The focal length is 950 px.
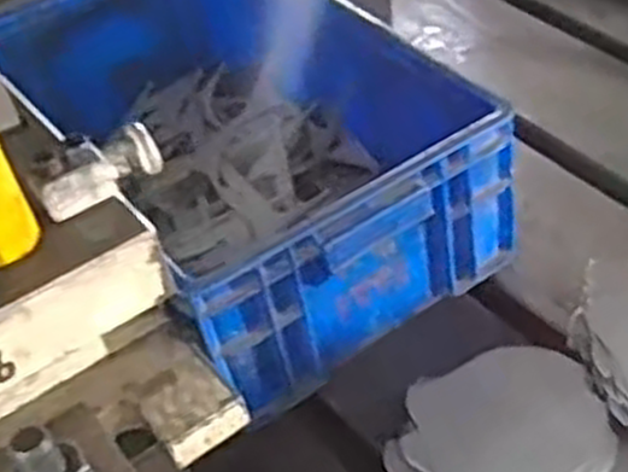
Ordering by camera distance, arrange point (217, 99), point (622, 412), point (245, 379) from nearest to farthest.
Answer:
1. point (622, 412)
2. point (245, 379)
3. point (217, 99)

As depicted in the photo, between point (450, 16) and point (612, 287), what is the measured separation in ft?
1.983

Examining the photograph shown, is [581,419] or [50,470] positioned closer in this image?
[50,470]

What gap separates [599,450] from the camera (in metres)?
0.714

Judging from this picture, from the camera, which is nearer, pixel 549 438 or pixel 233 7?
pixel 549 438

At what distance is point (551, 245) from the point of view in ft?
3.038

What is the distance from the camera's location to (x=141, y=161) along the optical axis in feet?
2.215

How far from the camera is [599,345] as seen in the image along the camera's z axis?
2.386 feet

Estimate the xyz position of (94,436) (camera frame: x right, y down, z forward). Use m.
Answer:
(-0.136, 0.127, 0.632)

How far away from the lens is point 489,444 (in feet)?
2.389

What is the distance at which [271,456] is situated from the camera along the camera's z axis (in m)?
0.788

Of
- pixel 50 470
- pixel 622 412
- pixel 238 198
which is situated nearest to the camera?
pixel 50 470

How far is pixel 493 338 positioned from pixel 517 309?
0.126ft

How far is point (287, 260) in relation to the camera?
2.402 ft

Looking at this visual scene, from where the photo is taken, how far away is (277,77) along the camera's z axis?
1051mm

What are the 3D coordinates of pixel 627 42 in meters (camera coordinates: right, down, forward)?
(0.392, -0.243, 1.157)

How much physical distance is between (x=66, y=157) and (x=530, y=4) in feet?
2.614

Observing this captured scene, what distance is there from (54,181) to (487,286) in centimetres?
42.7

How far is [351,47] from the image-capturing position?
964mm

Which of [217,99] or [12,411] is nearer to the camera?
[12,411]

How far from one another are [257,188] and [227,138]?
76mm

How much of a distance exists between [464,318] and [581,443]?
7.47 inches

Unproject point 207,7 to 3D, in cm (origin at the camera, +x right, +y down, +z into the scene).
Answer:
(-11.7, -25.9, 112.3)
